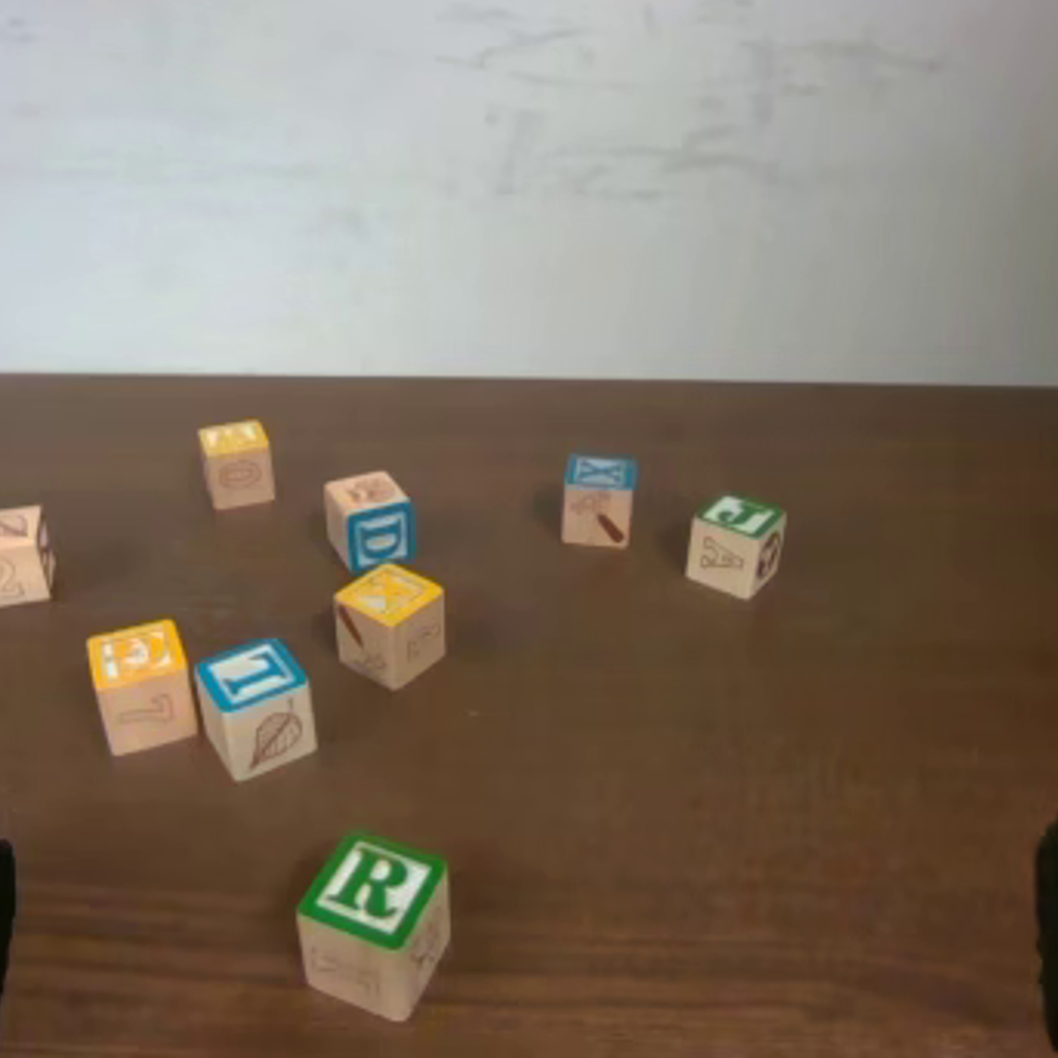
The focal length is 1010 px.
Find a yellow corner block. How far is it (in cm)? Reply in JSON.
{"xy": [131, 655], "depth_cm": 34.2}
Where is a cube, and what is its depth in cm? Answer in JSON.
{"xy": [254, 689], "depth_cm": 32.8}
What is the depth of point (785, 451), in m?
0.542
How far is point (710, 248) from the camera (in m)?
0.581
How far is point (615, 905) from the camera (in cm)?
29.0
